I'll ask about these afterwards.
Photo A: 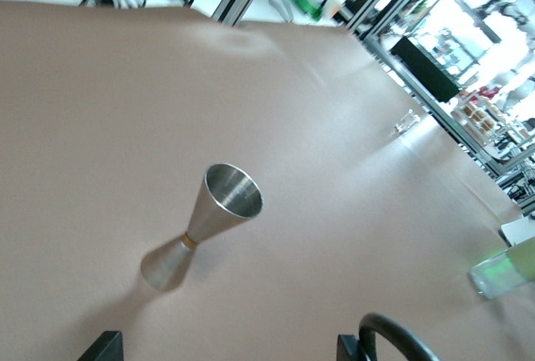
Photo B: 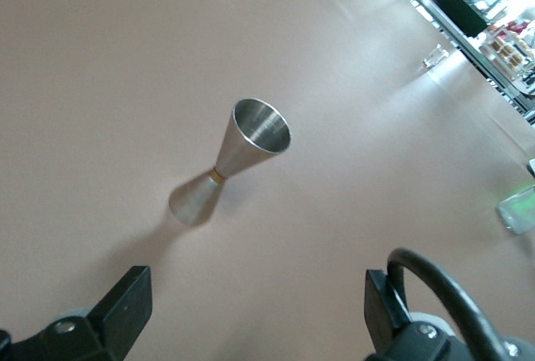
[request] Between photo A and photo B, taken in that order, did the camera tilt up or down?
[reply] down
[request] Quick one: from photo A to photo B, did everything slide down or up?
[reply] up
